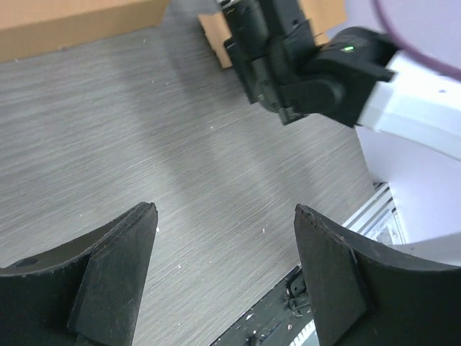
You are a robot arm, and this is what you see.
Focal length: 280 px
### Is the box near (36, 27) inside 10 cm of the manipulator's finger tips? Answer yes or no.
no

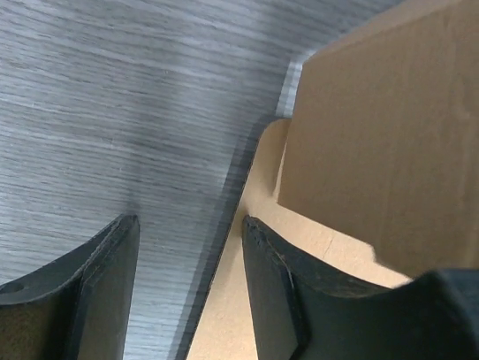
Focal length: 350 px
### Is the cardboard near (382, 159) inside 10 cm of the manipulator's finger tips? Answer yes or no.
yes

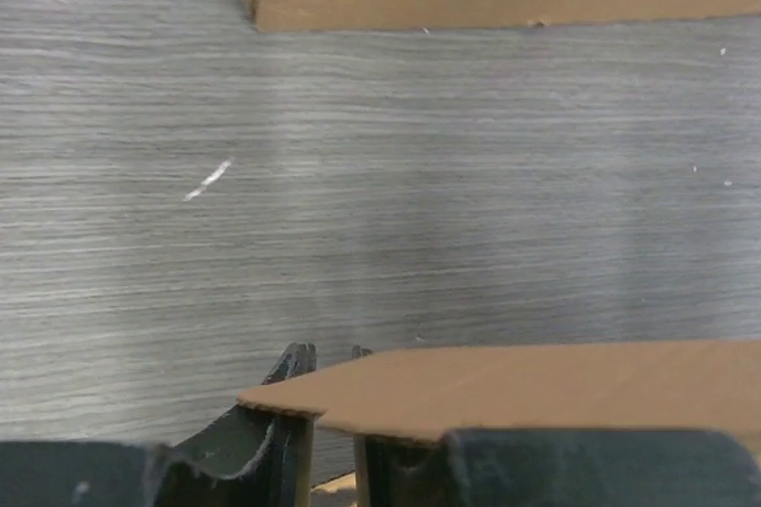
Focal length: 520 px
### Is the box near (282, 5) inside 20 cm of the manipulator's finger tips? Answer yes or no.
yes

